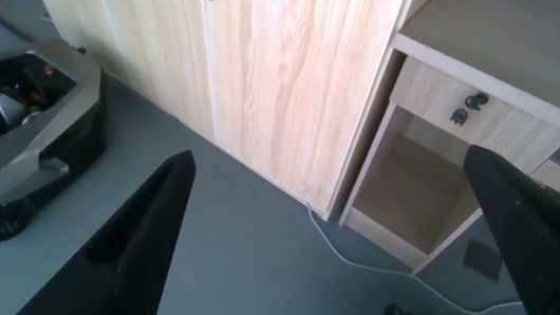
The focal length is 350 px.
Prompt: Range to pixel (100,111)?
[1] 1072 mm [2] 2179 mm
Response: 1

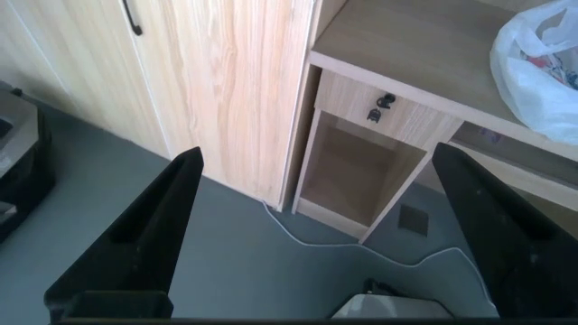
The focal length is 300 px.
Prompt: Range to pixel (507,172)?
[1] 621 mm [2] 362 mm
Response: 1

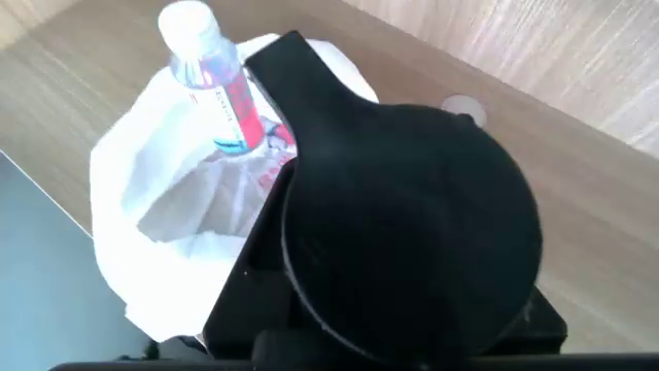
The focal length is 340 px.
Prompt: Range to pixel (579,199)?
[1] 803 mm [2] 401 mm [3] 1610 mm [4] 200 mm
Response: 2

